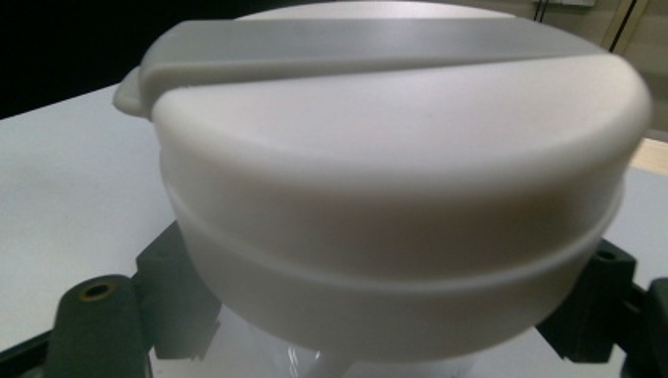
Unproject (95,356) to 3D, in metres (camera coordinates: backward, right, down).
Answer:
(-0.046, -0.032, 0.023)

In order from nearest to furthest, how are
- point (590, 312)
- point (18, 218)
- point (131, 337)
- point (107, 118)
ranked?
point (131, 337) < point (590, 312) < point (18, 218) < point (107, 118)

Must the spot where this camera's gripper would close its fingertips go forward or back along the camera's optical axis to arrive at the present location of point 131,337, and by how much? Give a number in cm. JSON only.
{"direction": "back", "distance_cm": 6.2}

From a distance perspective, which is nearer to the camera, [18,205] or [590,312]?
[590,312]

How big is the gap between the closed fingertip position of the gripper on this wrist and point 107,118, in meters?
0.318

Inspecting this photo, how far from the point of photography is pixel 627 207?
209 millimetres

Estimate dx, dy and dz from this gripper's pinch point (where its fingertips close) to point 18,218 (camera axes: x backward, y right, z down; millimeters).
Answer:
(-105, -211, 12)

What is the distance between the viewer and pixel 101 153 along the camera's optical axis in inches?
10.88

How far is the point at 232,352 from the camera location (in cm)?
14.6

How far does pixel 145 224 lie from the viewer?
0.209 meters

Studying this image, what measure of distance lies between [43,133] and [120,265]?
8.32 inches

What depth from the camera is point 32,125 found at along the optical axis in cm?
32.0

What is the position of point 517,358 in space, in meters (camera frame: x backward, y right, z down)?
(-0.140, 0.076, 0.070)

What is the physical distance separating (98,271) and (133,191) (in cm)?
7.0

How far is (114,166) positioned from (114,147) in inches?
1.25

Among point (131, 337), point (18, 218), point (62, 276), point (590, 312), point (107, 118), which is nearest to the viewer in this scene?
point (131, 337)

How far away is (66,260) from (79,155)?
0.409 feet

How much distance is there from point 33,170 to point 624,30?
1440 millimetres

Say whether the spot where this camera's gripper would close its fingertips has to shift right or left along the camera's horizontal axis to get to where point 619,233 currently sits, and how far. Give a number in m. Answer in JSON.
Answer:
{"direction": "right", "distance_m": 0.153}

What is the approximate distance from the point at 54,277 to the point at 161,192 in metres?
0.076

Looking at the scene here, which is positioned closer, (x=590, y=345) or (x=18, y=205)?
(x=590, y=345)

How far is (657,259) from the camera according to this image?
177mm

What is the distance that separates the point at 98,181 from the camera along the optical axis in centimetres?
24.6

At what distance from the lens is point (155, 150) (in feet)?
0.910

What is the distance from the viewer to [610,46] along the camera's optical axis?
107.7 centimetres

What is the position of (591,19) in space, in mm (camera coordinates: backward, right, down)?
(-1063, 807, -529)

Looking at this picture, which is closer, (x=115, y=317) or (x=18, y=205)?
(x=115, y=317)
